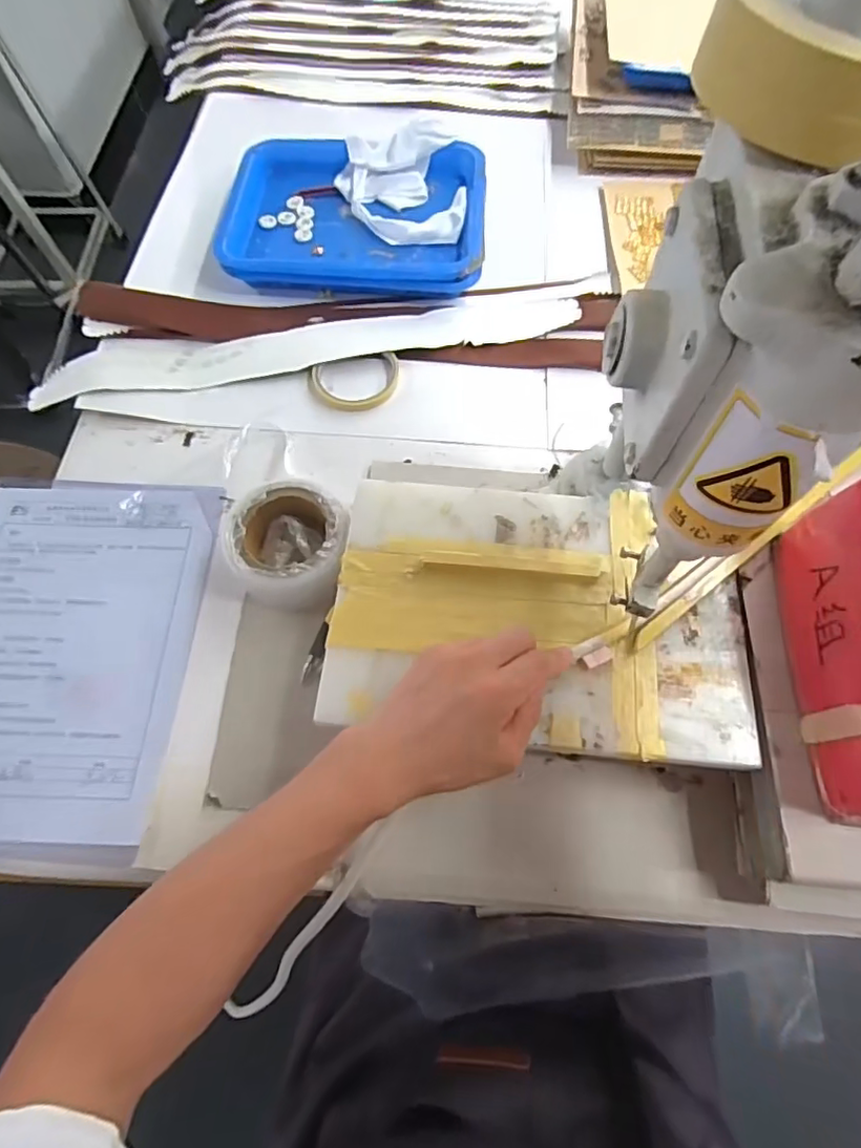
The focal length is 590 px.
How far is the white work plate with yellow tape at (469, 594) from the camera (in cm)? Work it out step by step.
Endpoints: (328, 621), (749, 672)
Real size ≈ 31.5 cm
Apparent size = sqrt((749 - 328)^2 + (672 - 621)^2) = 424 px
Distance from the camera = focal length * real size / apparent size = 590 * 31.5 / 424 = 43.8 cm
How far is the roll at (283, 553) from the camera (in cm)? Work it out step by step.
Endpoints: (286, 480), (286, 610)
Real size ≈ 10.8 cm
Apparent size = 610 - 480 = 130 px
Distance from the camera = focal length * real size / apparent size = 590 * 10.8 / 130 = 49.0 cm
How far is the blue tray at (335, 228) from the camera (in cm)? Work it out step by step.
Endpoints: (219, 217), (485, 220)
Real size ≈ 30.4 cm
Apparent size = sqrt((485 - 219)^2 + (220 - 217)^2) = 266 px
Distance from the camera = focal length * real size / apparent size = 590 * 30.4 / 266 = 67.4 cm
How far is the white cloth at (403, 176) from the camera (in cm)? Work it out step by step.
Endpoints: (334, 186), (464, 187)
Real size ≈ 14.9 cm
Apparent size = sqrt((464 - 334)^2 + (187 - 186)^2) = 130 px
Distance from the camera = focal length * real size / apparent size = 590 * 14.9 / 130 = 67.6 cm
